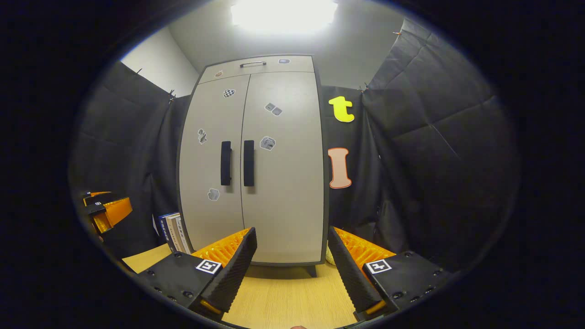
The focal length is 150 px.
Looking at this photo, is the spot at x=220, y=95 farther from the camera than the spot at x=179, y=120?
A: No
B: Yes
A: No
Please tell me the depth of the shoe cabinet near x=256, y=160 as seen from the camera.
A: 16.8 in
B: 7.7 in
A: 16.8 in
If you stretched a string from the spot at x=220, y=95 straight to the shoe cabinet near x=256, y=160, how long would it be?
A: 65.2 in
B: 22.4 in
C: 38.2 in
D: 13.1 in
D: 13.1 in
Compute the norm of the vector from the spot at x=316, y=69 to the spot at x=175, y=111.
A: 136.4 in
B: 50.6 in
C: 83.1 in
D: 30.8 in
B: 50.6 in
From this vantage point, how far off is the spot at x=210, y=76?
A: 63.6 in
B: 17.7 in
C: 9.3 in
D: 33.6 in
B: 17.7 in
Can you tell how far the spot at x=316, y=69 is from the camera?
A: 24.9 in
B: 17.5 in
B: 17.5 in
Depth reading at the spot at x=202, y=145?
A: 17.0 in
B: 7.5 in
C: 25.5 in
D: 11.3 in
A: 17.0 in
